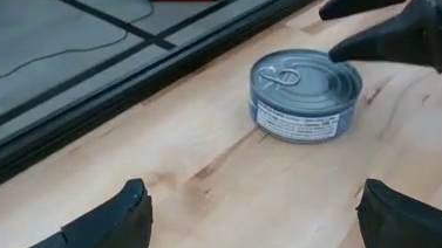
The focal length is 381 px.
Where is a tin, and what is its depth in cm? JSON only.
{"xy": [305, 97], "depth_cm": 28.9}
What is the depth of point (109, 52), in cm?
211.4
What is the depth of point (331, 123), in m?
0.282
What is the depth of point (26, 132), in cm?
28.9
